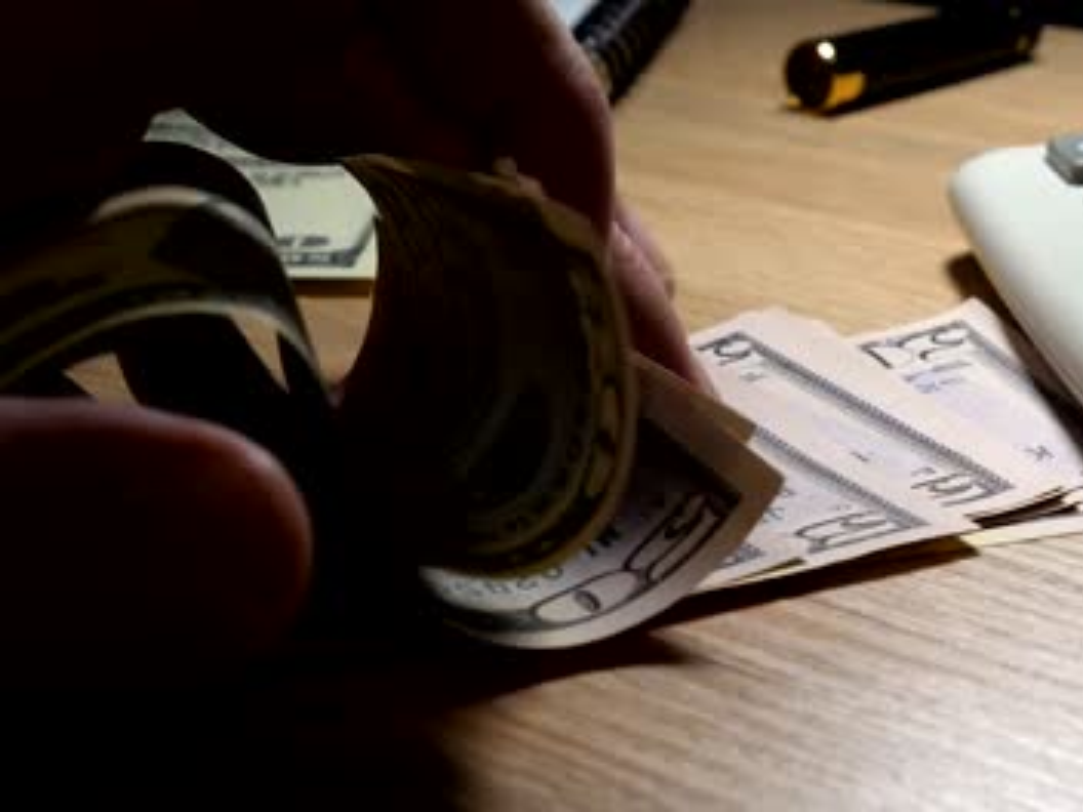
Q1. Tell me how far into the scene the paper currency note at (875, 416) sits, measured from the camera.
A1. 0.349 meters

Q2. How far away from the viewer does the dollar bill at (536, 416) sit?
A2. 0.301 meters

